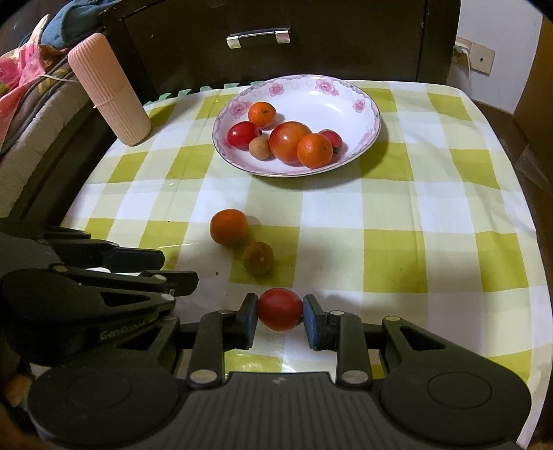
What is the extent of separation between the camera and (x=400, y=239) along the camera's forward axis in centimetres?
21.0

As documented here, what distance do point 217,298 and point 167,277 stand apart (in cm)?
7.4

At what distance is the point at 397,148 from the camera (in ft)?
0.834

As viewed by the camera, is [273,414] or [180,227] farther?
[180,227]

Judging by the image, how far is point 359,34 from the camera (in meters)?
0.253

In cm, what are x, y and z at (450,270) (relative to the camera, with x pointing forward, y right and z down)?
(18.7, 14.9, 2.6)

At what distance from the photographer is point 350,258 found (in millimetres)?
212

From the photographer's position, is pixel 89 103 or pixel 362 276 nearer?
pixel 362 276

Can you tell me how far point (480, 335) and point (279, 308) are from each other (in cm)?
17.4

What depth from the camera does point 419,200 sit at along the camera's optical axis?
0.222 m

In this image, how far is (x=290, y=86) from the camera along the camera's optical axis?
0.302 m

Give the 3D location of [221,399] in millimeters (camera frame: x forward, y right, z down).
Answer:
(48, -13, 35)

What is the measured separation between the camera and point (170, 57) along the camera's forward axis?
0.329m

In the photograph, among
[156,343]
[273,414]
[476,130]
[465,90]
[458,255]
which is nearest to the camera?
[273,414]

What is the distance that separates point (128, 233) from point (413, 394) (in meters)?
0.300

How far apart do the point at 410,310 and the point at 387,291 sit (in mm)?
25

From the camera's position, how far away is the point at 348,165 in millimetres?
254

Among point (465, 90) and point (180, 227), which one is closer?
point (180, 227)

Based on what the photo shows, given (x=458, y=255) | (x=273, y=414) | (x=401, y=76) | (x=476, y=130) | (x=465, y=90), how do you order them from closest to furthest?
(x=273, y=414), (x=458, y=255), (x=476, y=130), (x=401, y=76), (x=465, y=90)

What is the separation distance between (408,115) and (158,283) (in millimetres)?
328

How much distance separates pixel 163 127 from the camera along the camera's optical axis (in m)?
0.347

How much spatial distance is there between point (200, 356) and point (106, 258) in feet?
0.447

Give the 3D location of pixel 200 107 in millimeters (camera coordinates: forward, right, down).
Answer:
(351, -122, -208)
